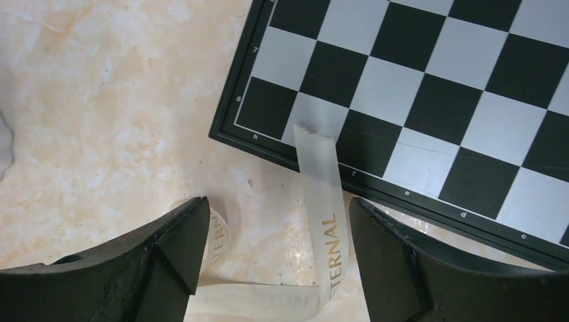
Input: Getting the cream ribbon at x=257, y=301 to the chessboard at x=425, y=80 means moving it which way on screen, right or left?
Output: right
Input: Looking from the chessboard at x=425, y=80 in the image, is the cream ribbon at x=257, y=301 up or down?
Output: down
Input: After the gripper moves 4 centimeters in its pointing direction, are the fingertips short of the point level with the chessboard at x=425, y=80?
Output: Yep.
